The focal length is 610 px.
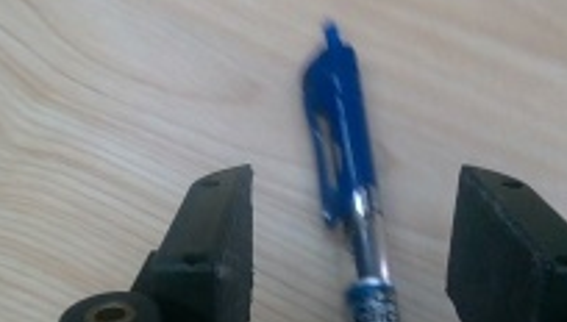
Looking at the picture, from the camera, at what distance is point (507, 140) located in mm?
158

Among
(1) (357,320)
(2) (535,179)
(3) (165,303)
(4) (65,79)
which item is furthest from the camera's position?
(4) (65,79)

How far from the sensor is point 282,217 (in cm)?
15.0

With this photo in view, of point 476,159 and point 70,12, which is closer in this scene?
point 476,159

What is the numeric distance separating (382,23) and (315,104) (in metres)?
0.038

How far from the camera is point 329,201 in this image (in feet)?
0.477

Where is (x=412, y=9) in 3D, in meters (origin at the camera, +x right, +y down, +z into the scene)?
(0.038, -0.044, 0.179)

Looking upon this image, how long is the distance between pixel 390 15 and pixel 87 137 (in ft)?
0.305

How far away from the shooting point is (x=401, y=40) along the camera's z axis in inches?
6.87

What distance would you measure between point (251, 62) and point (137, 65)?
33 millimetres

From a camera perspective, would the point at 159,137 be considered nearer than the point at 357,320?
No

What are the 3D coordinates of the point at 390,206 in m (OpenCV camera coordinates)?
(0.027, 0.012, 0.150)

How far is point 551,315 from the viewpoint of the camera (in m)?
0.072

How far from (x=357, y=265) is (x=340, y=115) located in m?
0.038

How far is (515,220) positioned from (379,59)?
0.097 meters

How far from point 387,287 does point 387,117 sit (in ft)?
0.164

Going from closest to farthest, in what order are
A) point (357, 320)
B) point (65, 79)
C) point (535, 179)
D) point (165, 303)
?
point (165, 303), point (357, 320), point (535, 179), point (65, 79)

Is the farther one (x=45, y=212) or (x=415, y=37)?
(x=415, y=37)

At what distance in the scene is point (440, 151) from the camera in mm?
157

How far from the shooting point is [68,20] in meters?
0.183

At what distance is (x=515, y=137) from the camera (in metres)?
0.158

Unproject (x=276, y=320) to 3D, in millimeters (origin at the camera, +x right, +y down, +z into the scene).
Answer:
(-2, 37, 138)

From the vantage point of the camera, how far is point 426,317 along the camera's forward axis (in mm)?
137
